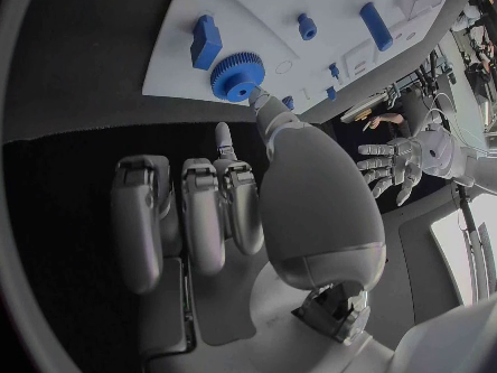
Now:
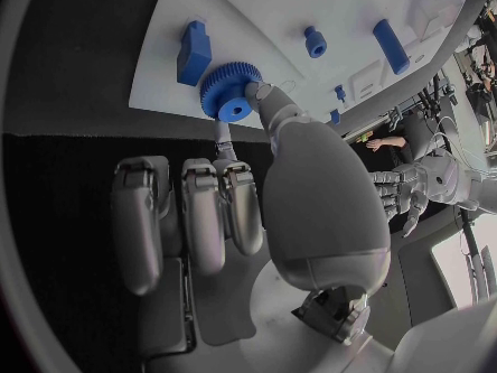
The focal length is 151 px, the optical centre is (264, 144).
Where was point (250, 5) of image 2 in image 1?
[252, 0]
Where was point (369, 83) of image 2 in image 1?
[362, 60]
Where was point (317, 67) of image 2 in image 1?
[310, 48]
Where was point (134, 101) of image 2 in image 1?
[148, 89]
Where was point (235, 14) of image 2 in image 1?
[239, 7]
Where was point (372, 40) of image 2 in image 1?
[359, 22]
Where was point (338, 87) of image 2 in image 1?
[332, 65]
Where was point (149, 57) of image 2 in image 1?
[164, 48]
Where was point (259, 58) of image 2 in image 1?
[260, 43]
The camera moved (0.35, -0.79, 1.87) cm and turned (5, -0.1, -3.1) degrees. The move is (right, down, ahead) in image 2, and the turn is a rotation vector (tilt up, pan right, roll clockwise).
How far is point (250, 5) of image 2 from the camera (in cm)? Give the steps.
In image 1: (252, 0)
Lens distortion: too large to triangulate
Depth: about 6.1 cm
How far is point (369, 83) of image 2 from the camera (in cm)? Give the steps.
In image 1: (362, 60)
Lens distortion: too large to triangulate
Depth: about 20.9 cm
